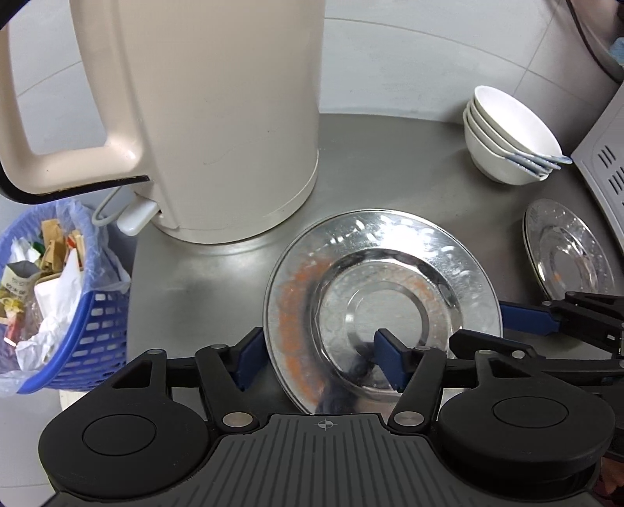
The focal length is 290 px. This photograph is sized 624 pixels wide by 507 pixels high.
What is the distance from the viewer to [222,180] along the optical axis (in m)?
0.152

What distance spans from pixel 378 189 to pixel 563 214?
220 millimetres

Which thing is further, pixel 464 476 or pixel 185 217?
pixel 185 217

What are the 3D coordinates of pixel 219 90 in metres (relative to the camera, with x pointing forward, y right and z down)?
(0.108, -0.047, -0.079)

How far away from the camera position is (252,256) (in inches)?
7.64

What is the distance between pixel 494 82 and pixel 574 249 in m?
0.210

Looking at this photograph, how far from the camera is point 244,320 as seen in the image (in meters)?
0.174

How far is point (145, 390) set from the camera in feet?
0.225

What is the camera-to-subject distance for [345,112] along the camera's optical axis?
28.0cm

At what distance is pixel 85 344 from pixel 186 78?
292 mm

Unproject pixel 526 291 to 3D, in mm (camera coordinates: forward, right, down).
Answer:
(211, 177, 20)

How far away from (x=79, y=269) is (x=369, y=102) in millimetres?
366

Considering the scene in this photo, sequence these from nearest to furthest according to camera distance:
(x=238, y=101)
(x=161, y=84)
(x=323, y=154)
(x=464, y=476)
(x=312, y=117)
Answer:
(x=464, y=476) → (x=161, y=84) → (x=238, y=101) → (x=312, y=117) → (x=323, y=154)

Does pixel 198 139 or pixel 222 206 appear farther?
pixel 222 206

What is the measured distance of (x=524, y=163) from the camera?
202 mm

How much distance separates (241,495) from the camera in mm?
39

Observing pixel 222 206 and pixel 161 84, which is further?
pixel 222 206

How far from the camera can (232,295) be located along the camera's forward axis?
0.179 metres

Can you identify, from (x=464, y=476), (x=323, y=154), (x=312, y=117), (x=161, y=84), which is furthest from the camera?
(x=323, y=154)

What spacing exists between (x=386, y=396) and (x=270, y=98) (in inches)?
6.39

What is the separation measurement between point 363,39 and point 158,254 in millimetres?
248

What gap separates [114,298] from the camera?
289 millimetres

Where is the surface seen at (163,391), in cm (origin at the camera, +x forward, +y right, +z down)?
(7.0, -4.6, 3.5)
